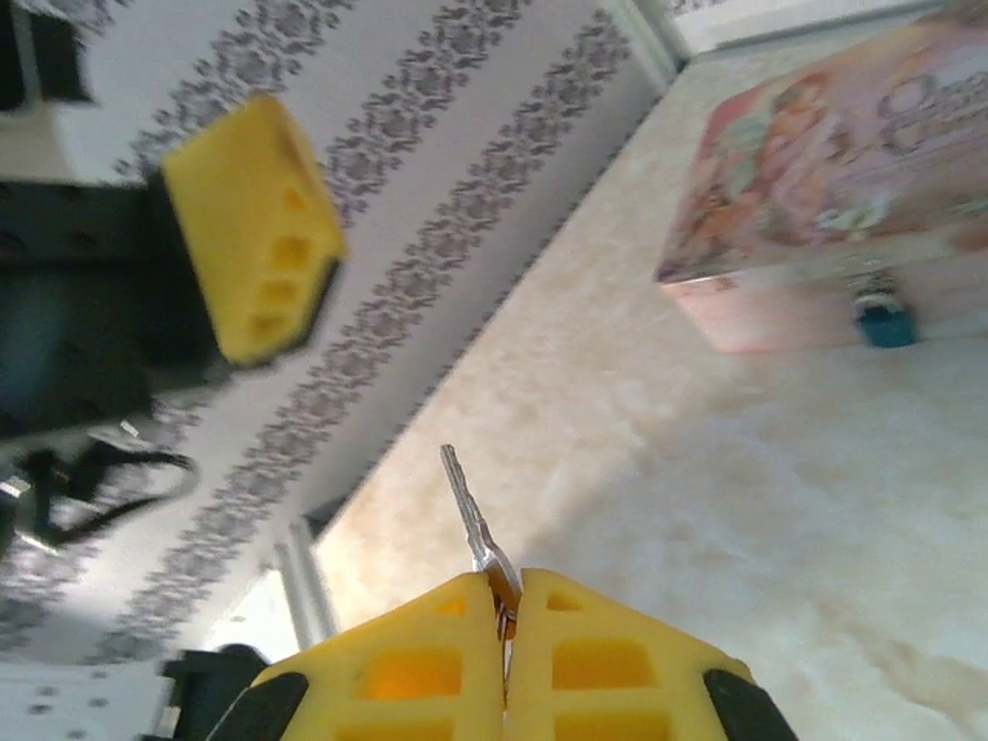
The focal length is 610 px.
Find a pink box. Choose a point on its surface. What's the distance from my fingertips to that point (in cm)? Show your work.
Where the fingertips would meet: at (498, 606), depth: about 9.3 cm
Pink box: at (839, 184), depth: about 33.4 cm
Ahead = object depth - fingertip depth = 33.4 - 9.3 = 24.1 cm
Right of the fingertips: about 19.1 cm
Down from the fingertips: about -14.2 cm
Distance = sqrt(ahead^2 + right^2 + down^2) = sqrt(24.1^2 + 19.1^2 + (-14.2)^2) = 33.9 cm
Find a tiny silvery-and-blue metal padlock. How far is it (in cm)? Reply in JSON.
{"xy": [886, 323], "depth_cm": 32.2}
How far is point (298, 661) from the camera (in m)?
0.07
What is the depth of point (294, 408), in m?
0.70
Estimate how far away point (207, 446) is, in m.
0.67
